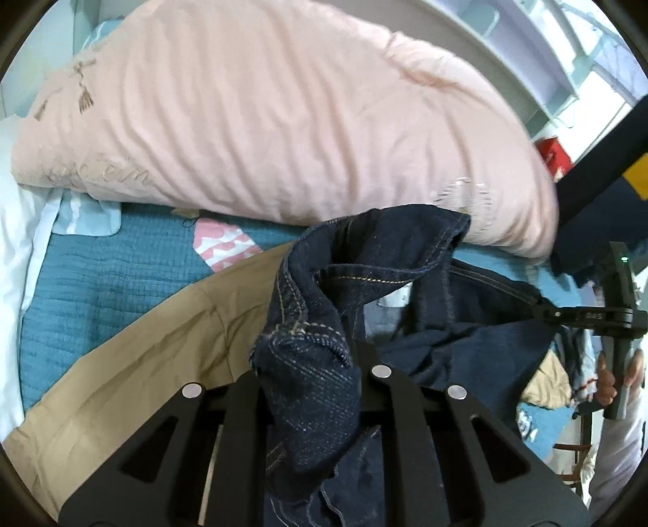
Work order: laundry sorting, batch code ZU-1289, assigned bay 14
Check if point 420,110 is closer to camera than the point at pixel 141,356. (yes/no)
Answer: No
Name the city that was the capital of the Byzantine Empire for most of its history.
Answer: Constantinople was the capital of the Byzantine Empire for most of its history.
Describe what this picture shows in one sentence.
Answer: A black gripper is holding dark blue denim above a bed with a blue cover, tan fabric and a large pale pink pillow, while another gripper device is held by a hand at the right.
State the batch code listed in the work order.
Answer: ZU-1289
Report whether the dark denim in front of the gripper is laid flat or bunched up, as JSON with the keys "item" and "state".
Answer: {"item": "dark denim", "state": "bunched up"}
